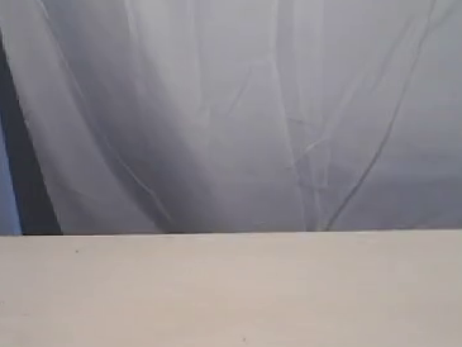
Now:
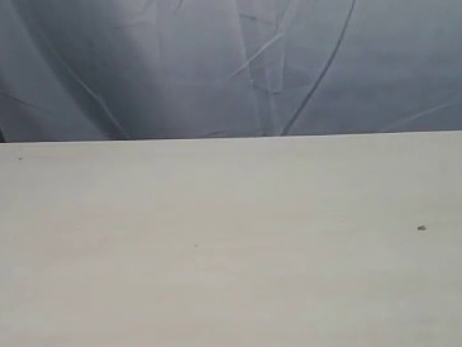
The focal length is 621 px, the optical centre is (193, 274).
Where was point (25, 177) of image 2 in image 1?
[82, 270]
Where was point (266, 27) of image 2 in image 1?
[312, 129]
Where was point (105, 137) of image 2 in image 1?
[157, 228]
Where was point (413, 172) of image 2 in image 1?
[461, 273]
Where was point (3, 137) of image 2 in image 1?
[60, 228]
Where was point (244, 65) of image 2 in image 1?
[291, 163]
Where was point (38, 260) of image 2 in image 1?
out of view
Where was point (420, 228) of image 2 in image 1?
out of view
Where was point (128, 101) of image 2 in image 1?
[179, 195]
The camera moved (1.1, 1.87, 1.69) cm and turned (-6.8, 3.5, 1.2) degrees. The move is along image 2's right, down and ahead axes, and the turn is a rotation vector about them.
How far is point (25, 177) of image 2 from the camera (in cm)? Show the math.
In image 1: (82, 270)
Lens distortion: small
Without the rotation = (82, 270) rotated by (6.8, -3.5, -1.2) degrees = (40, 198)
Disparity in y = 198 - 177 = 21 px
Pixels from centre = 198 - 274 = -76 px
Depth = (focal length × move down - pixels from centre × move ahead) / disparity = (621 × 1.87 - (-76) × 1.69) / 21 = (1161.27 - (-128.44)) / 21 = 1289.71 / 21 = 61.4 cm
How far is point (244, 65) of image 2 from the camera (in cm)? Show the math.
In image 1: (291, 163)
Lens distortion: small
Without the rotation = (291, 163) rotated by (6.8, -3.5, -1.2) degrees = (252, 84)
Disparity in y = 84 - 65 = 19 px
Pixels from centre = 84 - 274 = -190 px
Depth = (focal length × move down - pixels from centre × move ahead) / disparity = (621 × 1.87 - (-190) × 1.69) / 19 = (1161.27 - (-321.1)) / 19 = 1482.37 / 19 = 78.0 cm
